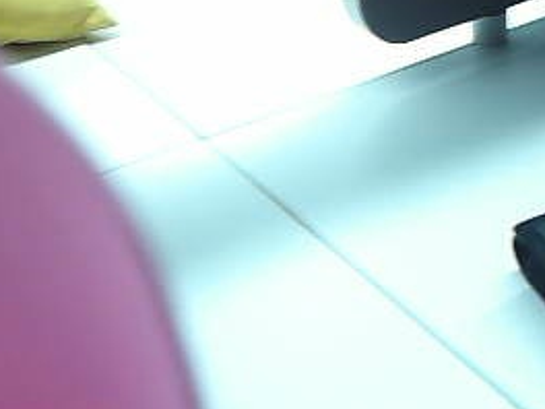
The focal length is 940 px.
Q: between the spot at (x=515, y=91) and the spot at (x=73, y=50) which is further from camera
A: The spot at (x=73, y=50).
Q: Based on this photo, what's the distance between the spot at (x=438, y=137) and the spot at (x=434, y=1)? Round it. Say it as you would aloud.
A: Four inches.
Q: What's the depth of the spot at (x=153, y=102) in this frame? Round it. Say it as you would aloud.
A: Twenty-two inches.
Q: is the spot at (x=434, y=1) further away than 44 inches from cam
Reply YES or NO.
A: NO.
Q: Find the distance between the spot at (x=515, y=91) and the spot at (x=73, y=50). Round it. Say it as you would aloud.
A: Twelve inches.
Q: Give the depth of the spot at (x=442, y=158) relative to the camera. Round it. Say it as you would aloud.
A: Eighteen inches.
